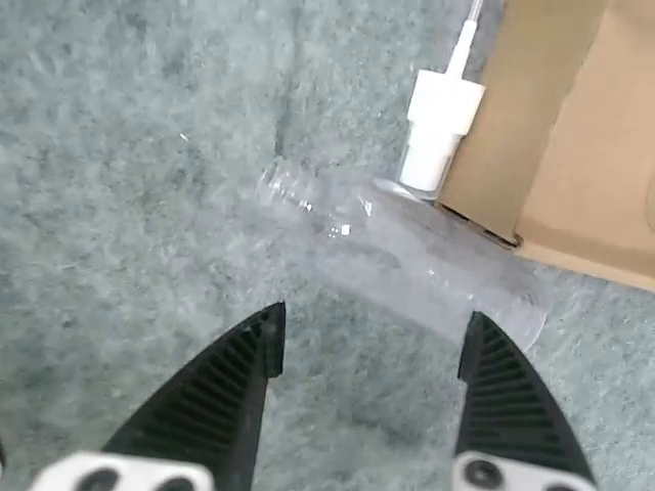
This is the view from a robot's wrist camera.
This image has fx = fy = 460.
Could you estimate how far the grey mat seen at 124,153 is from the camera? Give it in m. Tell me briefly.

The grey mat seen at 124,153 lies at roughly 0.154 metres from the camera.

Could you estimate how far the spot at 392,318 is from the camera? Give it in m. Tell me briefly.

The spot at 392,318 lies at roughly 0.207 metres from the camera.

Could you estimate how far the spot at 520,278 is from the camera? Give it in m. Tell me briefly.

The spot at 520,278 lies at roughly 0.217 metres from the camera.

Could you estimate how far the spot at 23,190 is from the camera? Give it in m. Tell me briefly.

The spot at 23,190 lies at roughly 0.149 metres from the camera.

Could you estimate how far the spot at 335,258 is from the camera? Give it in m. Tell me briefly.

The spot at 335,258 lies at roughly 0.189 metres from the camera.

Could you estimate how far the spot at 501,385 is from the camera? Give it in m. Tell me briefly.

The spot at 501,385 lies at roughly 0.099 metres from the camera.

